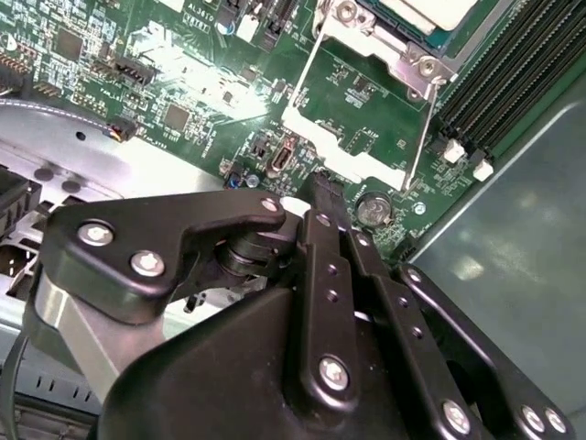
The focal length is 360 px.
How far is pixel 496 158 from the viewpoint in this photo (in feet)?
0.654

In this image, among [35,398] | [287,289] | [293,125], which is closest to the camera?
[287,289]

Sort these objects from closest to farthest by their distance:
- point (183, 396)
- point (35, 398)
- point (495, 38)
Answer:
1. point (183, 396)
2. point (495, 38)
3. point (35, 398)

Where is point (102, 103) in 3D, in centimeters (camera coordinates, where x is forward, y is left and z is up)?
(18.9, 10.0, 6.0)

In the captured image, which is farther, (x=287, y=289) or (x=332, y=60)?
(x=332, y=60)

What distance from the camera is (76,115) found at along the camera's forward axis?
20.7cm

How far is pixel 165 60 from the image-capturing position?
0.578 ft

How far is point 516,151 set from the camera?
0.191m

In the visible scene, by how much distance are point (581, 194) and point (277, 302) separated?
14.5 centimetres

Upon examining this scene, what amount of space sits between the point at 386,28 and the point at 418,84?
1.24 inches

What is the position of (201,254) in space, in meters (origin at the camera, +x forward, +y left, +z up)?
(0.099, 0.025, -0.010)

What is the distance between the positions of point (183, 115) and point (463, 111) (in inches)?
5.71

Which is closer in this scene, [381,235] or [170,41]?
[170,41]

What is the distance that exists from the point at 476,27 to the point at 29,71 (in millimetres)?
217

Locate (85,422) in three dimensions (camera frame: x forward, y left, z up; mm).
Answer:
(206, 119, -117)

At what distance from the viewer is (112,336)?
0.219ft

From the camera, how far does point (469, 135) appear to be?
0.614 feet

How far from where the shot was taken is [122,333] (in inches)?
2.68

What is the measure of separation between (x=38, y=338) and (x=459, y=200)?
20.9 centimetres

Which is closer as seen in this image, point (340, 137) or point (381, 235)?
point (340, 137)

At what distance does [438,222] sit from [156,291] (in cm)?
19.4

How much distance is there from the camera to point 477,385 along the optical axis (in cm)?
9.4

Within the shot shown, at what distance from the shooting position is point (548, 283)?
0.146 metres
